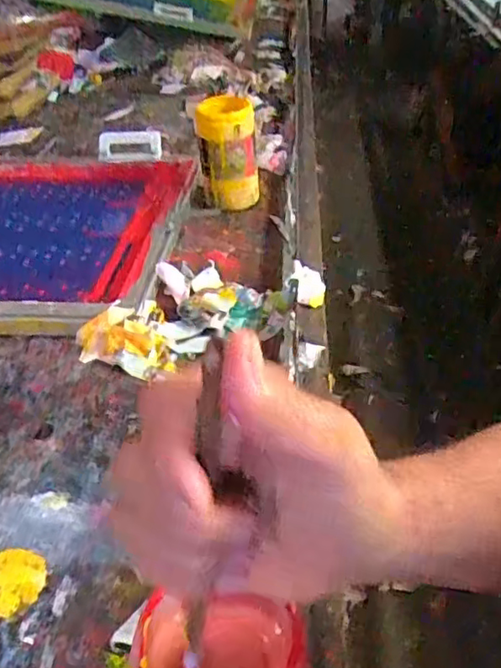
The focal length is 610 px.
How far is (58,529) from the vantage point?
570mm

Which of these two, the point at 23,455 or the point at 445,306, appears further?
the point at 445,306

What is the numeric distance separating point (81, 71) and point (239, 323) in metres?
1.551

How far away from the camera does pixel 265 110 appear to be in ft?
4.793

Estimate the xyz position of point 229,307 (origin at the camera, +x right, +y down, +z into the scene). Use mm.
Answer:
(-27, -35, 782)

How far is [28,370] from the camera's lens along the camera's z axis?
2.508 feet

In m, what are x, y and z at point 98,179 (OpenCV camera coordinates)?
(-0.303, -0.309, 1.212)

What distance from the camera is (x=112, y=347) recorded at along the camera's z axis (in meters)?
0.748

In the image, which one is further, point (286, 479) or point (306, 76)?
point (306, 76)

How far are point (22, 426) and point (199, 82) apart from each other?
131.1cm

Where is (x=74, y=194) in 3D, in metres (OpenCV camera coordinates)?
(-0.336, -0.267, 1.160)

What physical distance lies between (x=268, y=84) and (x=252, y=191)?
0.737 m

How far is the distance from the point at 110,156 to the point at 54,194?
163 millimetres

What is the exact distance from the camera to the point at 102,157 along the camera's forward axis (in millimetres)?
1258

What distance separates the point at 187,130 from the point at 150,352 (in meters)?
0.952

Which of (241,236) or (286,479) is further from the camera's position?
(241,236)

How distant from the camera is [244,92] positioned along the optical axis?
5.238 ft

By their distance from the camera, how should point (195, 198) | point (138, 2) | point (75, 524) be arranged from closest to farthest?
1. point (75, 524)
2. point (195, 198)
3. point (138, 2)

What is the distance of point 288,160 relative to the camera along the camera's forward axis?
1.212 m

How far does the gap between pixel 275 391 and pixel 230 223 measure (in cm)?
84.9

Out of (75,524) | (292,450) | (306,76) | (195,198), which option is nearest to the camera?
(292,450)

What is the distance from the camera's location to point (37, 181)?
3.932ft

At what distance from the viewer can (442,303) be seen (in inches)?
50.92
